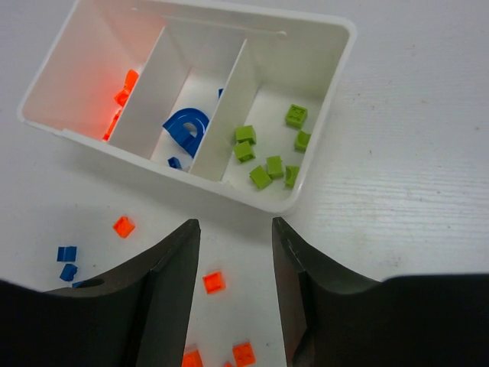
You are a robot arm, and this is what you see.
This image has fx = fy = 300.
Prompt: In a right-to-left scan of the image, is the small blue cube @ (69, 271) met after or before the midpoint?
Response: After.

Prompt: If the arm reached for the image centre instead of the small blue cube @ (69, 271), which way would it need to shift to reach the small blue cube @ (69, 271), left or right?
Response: Left.

